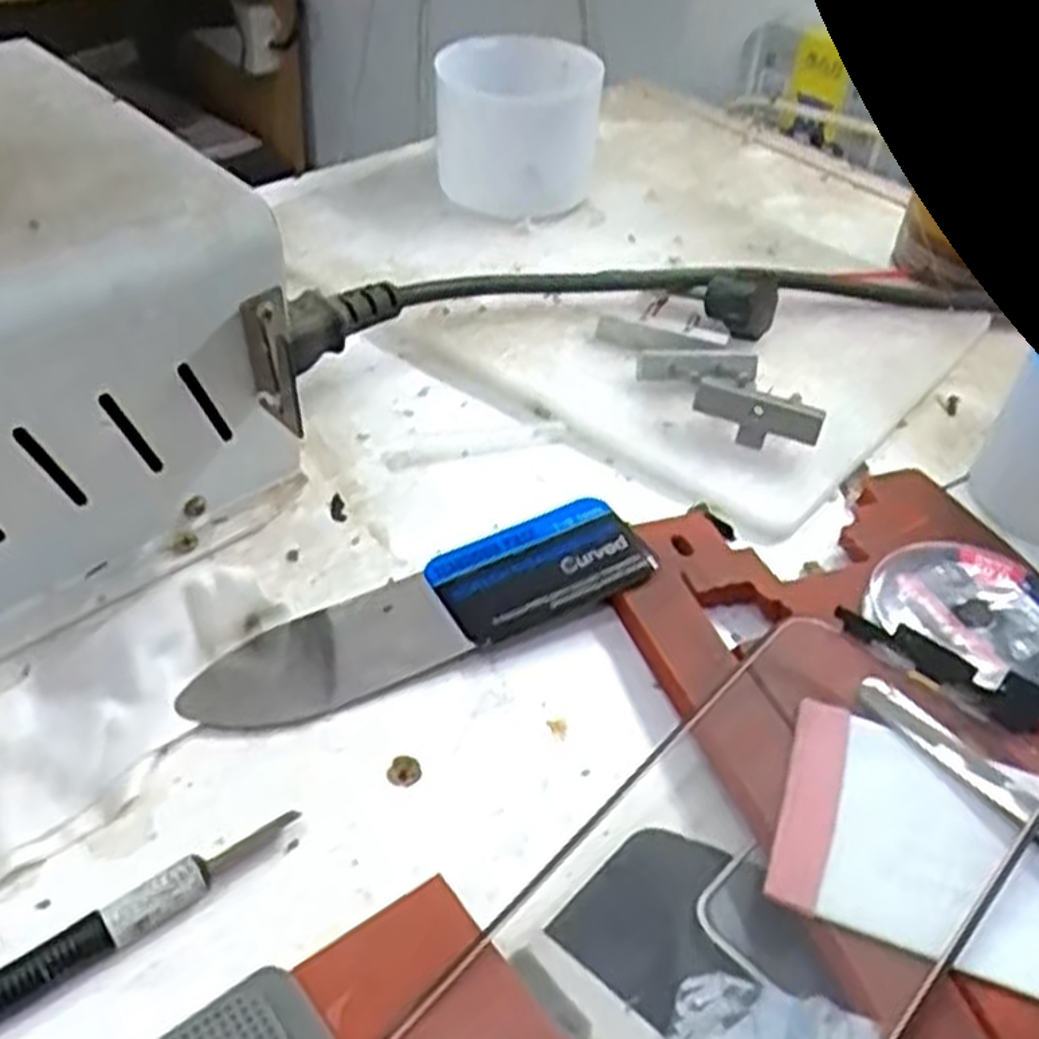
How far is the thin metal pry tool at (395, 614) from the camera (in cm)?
26.2
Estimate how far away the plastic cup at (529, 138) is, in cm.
41.5
